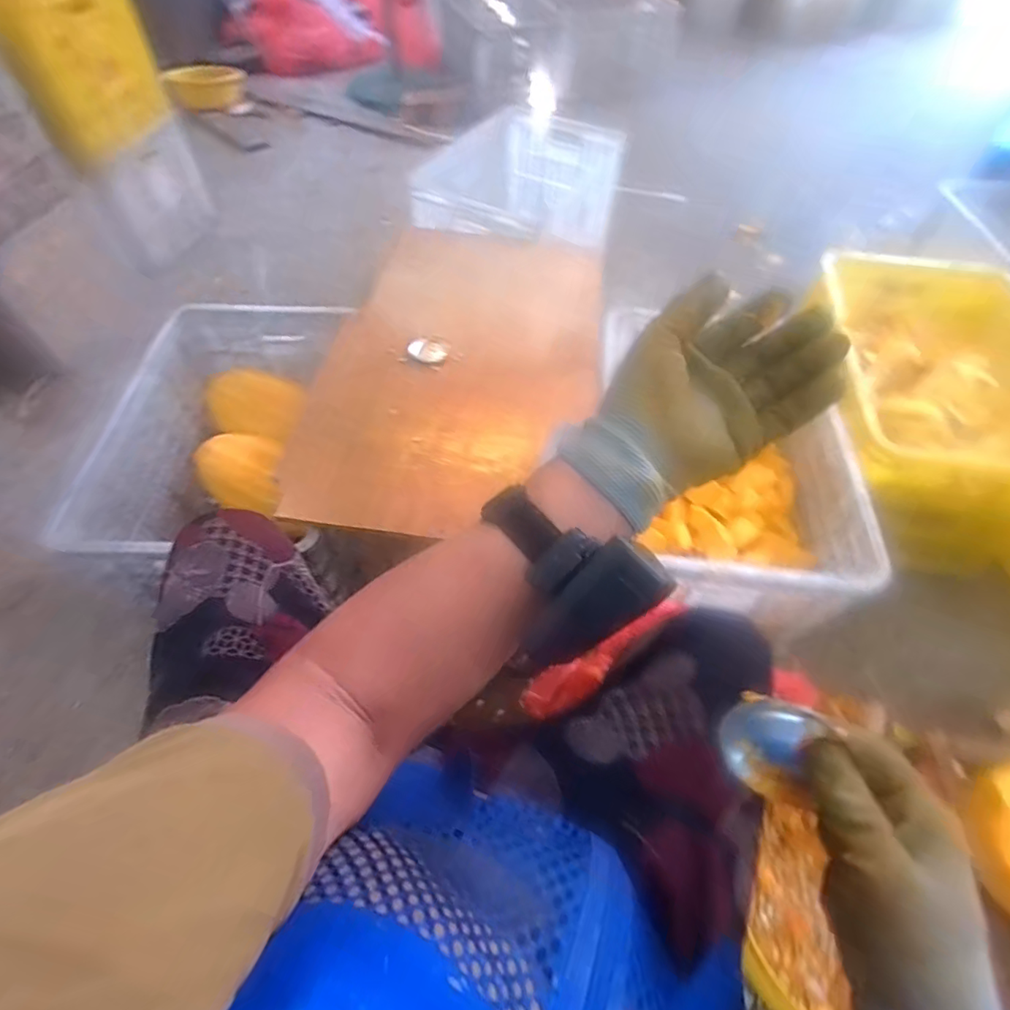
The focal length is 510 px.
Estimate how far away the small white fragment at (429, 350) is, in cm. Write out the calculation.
Edge pixels: (406, 347), (447, 357)
True size ≈ 7.0 cm
Apparent size = √((447 - 406)² + (357 - 347)²) = 42 px
Distance = focal length · true size / apparent size = 510 · 7.0 / 42 = 85.0 cm
